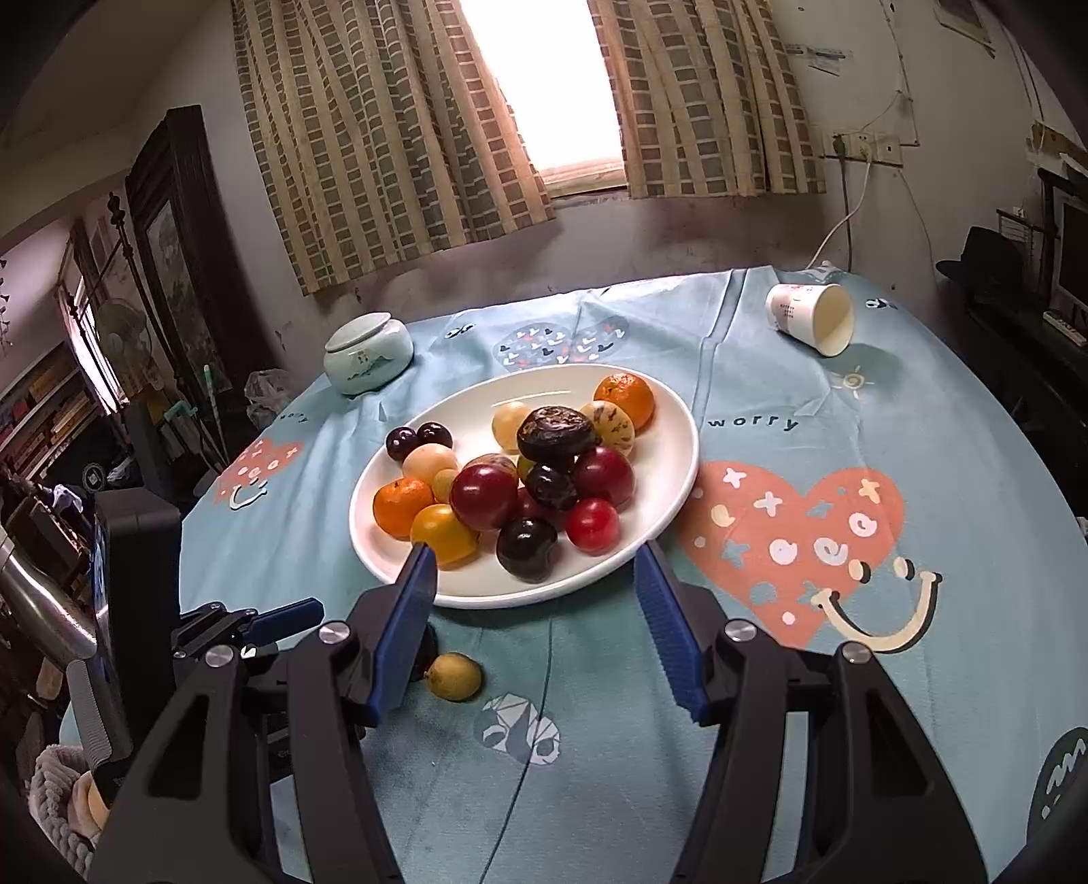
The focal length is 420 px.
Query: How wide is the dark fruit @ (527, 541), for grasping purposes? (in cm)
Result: 3.0 cm
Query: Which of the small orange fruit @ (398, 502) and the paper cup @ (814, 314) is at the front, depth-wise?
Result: the small orange fruit
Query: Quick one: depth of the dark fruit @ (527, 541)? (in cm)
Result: 22.0 cm
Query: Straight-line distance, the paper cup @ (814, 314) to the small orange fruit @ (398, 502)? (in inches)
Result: 15.4 in
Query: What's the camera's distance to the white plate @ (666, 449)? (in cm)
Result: 28.3 cm
